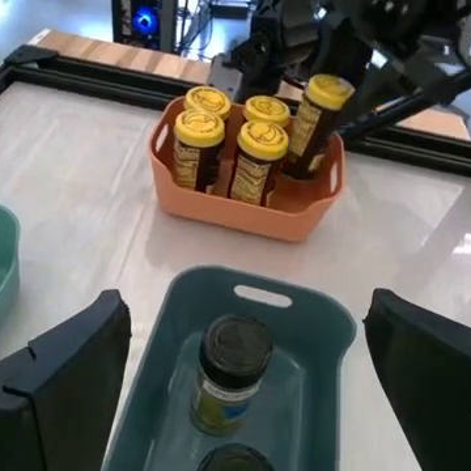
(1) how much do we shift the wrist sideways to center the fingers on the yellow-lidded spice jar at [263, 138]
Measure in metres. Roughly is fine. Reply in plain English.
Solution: To be in line with the yellow-lidded spice jar at [263, 138], the fingertips should slide 0.04 metres right.
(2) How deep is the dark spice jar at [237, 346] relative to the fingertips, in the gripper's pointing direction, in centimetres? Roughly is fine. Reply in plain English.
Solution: In the gripper's forward direction, the gap from the tips to the dark spice jar at [237, 346] measures 12 centimetres.
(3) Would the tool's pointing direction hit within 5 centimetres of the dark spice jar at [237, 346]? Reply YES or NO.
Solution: NO.
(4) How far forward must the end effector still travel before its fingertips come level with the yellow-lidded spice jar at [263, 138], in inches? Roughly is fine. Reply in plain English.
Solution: In the gripper's forward direction, the gap from the tips to the yellow-lidded spice jar at [263, 138] measures 13 inches.
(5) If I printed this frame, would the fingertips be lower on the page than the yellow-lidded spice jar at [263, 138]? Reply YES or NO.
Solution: YES.
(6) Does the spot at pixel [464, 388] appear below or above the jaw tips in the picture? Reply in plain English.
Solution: The spot at pixel [464, 388] appears below the jaw tips in the picture.
